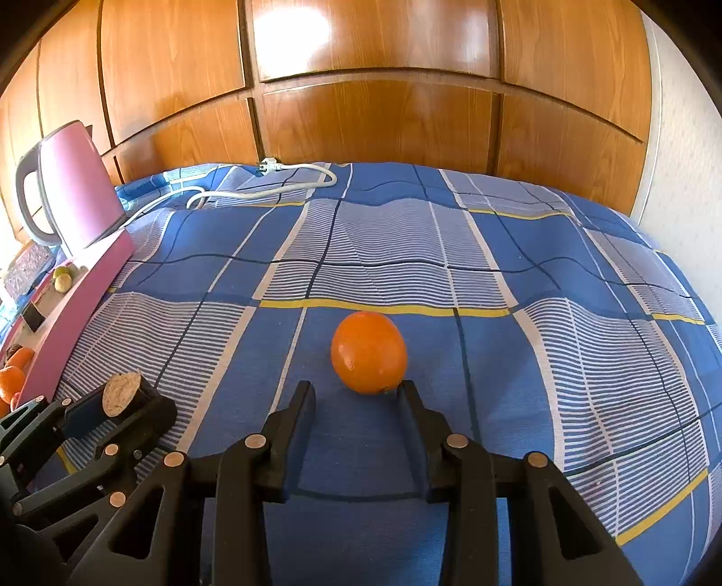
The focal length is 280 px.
To grasp the orange located at 367,345, the gripper must open about 3.3 cm.
The distance separating the orange located at 367,345 and the blue cloth located at 550,332 is roughly 11.6 cm.
